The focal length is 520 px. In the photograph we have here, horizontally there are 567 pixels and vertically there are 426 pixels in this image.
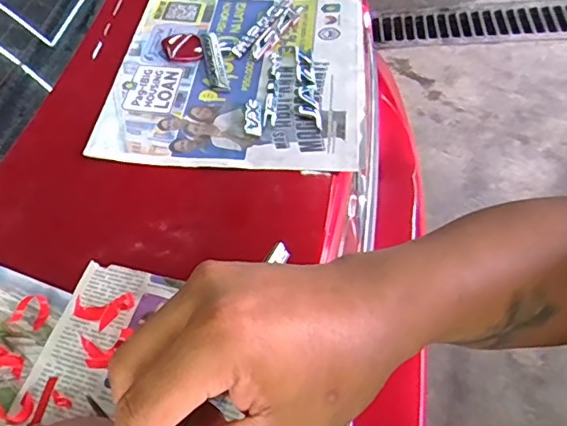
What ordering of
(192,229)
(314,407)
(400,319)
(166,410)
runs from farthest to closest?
(192,229)
(400,319)
(314,407)
(166,410)

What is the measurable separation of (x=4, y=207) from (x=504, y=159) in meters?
1.816

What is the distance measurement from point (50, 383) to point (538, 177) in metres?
1.880

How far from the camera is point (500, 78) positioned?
2210 millimetres

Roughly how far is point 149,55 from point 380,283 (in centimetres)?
48.2

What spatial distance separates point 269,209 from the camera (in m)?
0.471

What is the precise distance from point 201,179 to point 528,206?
276mm

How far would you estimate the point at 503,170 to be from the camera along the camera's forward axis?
1.936 m

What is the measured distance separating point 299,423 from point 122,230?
0.304 meters

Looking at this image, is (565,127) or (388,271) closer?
(388,271)

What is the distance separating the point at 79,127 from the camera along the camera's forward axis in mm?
536

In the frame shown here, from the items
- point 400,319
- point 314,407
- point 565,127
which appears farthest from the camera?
point 565,127

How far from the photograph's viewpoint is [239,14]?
2.245ft

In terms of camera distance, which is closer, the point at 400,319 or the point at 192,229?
the point at 400,319

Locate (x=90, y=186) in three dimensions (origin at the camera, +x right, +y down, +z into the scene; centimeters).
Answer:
(-19.0, -2.5, 49.3)

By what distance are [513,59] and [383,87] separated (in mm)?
1340

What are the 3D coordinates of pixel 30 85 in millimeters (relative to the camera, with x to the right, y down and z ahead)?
(-297, -150, 581)

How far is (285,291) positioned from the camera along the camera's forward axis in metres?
0.226

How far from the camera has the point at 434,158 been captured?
195.6 cm

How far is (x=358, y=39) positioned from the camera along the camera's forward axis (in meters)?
0.632

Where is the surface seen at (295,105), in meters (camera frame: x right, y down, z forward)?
(0.012, -0.116, 0.561)

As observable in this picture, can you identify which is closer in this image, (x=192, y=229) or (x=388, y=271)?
(x=388, y=271)

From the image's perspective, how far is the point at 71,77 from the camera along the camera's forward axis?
59.3 centimetres
